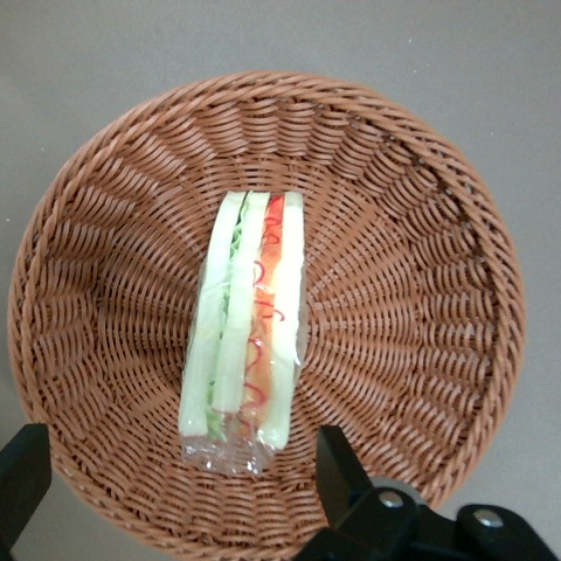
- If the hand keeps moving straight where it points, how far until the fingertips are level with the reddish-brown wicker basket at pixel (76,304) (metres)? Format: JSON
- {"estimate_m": 0.133}
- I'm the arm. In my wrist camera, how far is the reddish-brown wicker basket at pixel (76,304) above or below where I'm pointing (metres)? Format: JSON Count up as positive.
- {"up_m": 0.019}
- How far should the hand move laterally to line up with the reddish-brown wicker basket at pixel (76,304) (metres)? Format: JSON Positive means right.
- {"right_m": -0.080}
